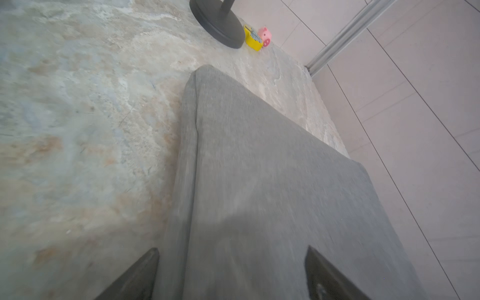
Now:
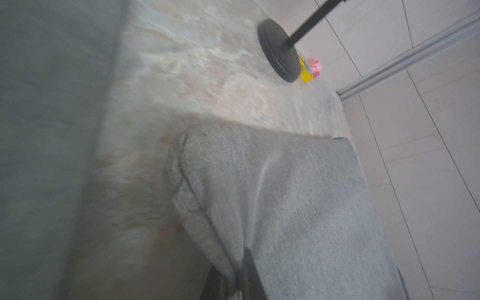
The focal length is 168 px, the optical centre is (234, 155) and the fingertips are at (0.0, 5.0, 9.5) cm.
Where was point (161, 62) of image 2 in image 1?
[43, 8]
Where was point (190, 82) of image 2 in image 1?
[83, 29]
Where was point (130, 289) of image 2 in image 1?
out of view
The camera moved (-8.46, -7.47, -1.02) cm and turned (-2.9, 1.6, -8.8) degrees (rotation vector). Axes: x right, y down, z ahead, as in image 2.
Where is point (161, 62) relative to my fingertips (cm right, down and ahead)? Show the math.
In image 1: (43, 8)
Lens distortion: small
With the camera's turn undone = (43, 8) rotated by (2.9, -1.6, 8.8) degrees = (49, -44)
Parallax in x = 49 - 161 = -112 px
Pixels from centre = 49 - 234 = -185 px
Depth = (focal length · move right - pixels from centre · move ahead) / parallax = (168 · (-8.46) - (-185) · (-1.02)) / (-112) = (-1421.28 - 188.7) / (-112) = -1609.98 / (-112) = 14.4 cm
Right of the camera ≈ -6.2 cm
Down from the camera ≈ -7.4 cm
Offset = (right, down, depth) - fingertips = (-6.2, -7.4, 14.4) - (0.0, 5.0, 9.5) = (-6.2, -12.4, 4.9) cm
Between the fingers? no
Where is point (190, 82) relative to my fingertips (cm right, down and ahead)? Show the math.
In image 1: (83, 29)
Lens distortion: small
With the camera's turn undone = (83, 29) rotated by (2.9, -1.6, 8.8) degrees = (91, -12)
Parallax in x = 91 - 190 = -99 px
Pixels from centre = 91 - 234 = -143 px
Depth = (focal length · move right - pixels from centre · move ahead) / parallax = (168 · (-8.46) - (-143) · (-1.02)) / (-99) = (-1421.28 - 145.86) / (-99) = -1567.14 / (-99) = 15.8 cm
Right of the camera ≈ -4.1 cm
Down from the camera ≈ -6.5 cm
Offset = (right, down, depth) - fingertips = (-4.1, -6.5, 15.8) - (0.0, 5.0, 9.5) = (-4.1, -11.5, 6.3) cm
Between the fingers? no
